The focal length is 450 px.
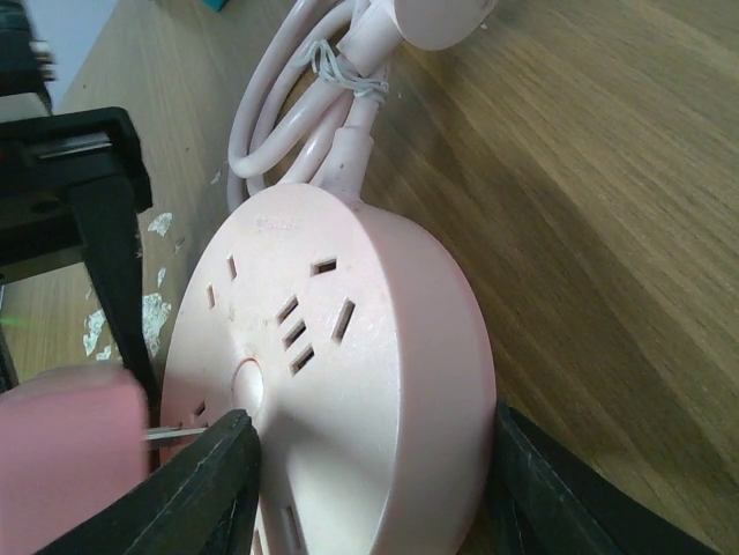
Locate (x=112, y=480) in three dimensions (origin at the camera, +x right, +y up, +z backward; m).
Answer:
(-0.056, -0.043, -0.096)

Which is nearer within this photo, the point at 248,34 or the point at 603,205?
the point at 603,205

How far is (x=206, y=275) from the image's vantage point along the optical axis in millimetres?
135

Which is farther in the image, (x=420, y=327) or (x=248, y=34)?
(x=248, y=34)

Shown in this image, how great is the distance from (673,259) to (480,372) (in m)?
0.044

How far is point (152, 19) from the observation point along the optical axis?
15.11 inches

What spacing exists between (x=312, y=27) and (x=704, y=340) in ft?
0.611

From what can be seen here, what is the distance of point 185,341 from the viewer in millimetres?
136

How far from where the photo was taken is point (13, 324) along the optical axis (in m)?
0.392

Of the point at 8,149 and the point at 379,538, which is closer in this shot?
the point at 379,538

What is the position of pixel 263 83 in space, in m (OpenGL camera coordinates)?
(-0.048, 0.088, -0.202)

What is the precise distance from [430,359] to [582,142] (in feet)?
0.219

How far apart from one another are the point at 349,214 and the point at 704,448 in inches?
3.01

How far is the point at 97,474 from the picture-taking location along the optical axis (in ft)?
0.313

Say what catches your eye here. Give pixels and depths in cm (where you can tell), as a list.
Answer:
- thin metal pin (176, 434): 11.4 cm
- looped pink cord (289, 116)
- pale pink round outlet disc (346, 370): 8.4 cm

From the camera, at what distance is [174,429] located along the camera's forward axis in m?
0.118

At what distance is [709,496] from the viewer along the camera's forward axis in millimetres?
75

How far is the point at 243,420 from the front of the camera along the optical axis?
0.085 meters
